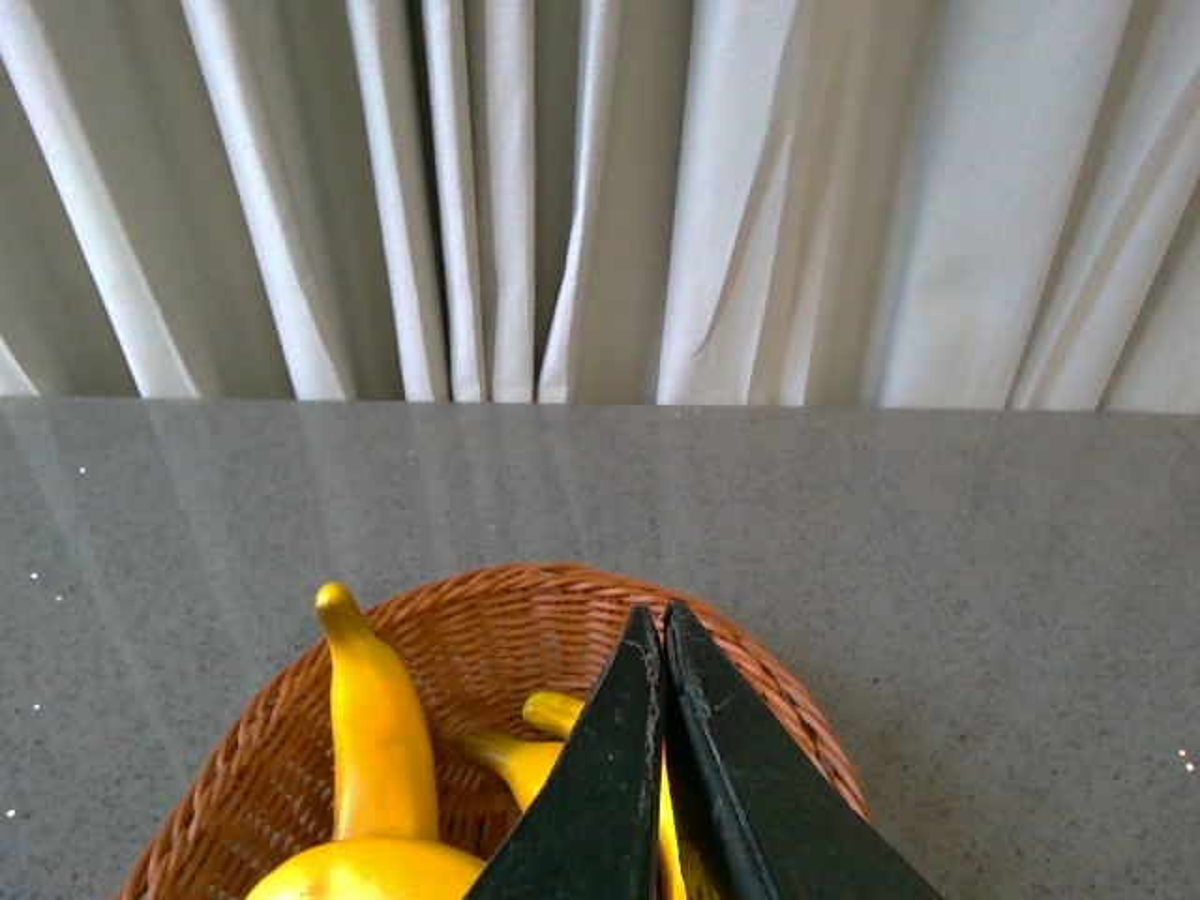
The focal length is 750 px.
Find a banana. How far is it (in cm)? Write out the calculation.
Pixel: (385, 788)
Edges: (330, 716), (420, 709)
Apparent size = √((420 - 330)² + (716 - 709)²) = 90 px
Physical size ≈ 3.3 cm
Depth = focal length × physical size / apparent size = 750 × 3.3 / 90 = 27.5 cm
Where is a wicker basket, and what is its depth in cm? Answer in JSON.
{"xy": [484, 638], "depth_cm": 35.1}
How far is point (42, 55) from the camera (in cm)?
47.7
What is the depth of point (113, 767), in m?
0.342
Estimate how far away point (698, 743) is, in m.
0.076
